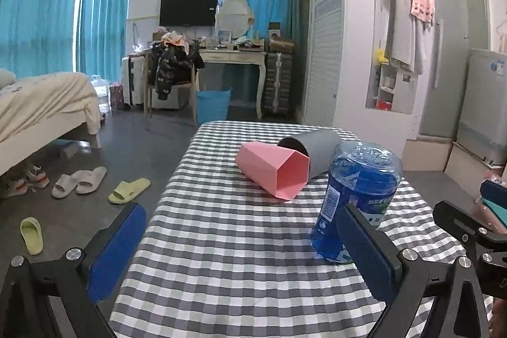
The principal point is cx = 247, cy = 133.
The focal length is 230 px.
Question: With axes x forward, y left, z up, give the vector in mm that goes from the camera to the pink hexagonal cup.
Answer: (281, -34, -29)

Question: In mm, what is the displacement from the camera's optical center to the bottle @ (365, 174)? Use the axes x forward, y left, z up.
Answer: (159, -96, -27)

